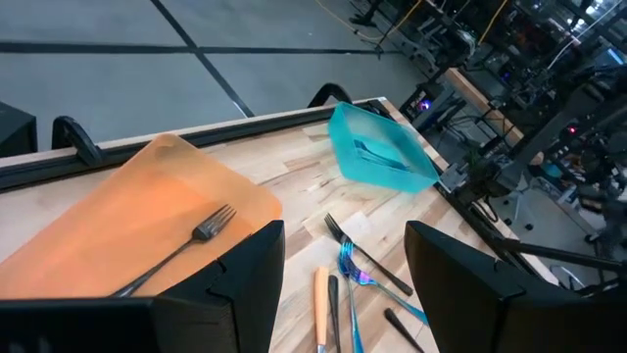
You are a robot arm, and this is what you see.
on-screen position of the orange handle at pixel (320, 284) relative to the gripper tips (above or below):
below
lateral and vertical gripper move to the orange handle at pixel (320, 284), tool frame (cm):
left: 0.5, then down: 23.9
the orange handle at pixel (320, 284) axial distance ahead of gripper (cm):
27.6
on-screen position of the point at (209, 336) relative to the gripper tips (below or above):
below
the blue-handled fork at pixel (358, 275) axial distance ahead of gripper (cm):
32.6
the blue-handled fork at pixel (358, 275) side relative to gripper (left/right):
right
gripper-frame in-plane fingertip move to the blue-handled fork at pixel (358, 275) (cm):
right: 5.4, then down: 25.9
